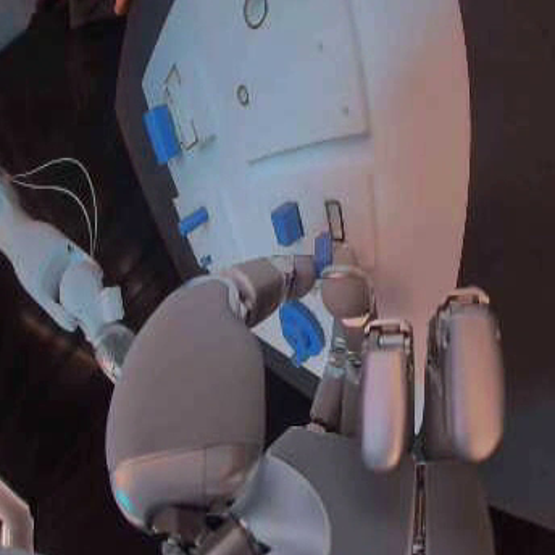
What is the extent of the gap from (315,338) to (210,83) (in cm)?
21.3

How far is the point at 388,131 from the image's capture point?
9.2 centimetres

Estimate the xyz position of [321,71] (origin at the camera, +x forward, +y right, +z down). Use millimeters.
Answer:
(96, 21, -87)

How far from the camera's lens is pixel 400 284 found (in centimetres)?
12.5

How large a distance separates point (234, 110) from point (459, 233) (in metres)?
0.166

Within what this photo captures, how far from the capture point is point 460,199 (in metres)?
0.079

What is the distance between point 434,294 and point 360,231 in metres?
0.055

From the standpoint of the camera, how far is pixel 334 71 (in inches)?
3.60

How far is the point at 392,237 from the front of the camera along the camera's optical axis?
116mm

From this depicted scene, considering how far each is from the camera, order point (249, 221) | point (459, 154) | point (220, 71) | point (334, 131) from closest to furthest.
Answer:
1. point (459, 154)
2. point (334, 131)
3. point (220, 71)
4. point (249, 221)

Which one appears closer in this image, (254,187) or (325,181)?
(325,181)

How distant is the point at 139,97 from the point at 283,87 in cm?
36.3

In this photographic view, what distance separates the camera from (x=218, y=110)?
17.2cm

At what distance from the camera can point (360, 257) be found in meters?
0.133

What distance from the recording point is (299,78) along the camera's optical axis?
0.106 m

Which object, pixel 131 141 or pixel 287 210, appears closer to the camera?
pixel 287 210

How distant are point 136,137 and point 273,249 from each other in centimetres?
44.9

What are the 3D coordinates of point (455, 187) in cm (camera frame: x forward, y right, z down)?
(7.9, 8.2, -3.6)

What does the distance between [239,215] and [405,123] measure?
0.171 meters

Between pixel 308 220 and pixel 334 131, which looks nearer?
pixel 334 131

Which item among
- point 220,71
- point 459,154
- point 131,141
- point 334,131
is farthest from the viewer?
point 131,141

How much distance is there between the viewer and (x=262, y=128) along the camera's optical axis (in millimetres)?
143

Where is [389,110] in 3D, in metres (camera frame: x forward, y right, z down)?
(0.086, 0.051, -0.066)
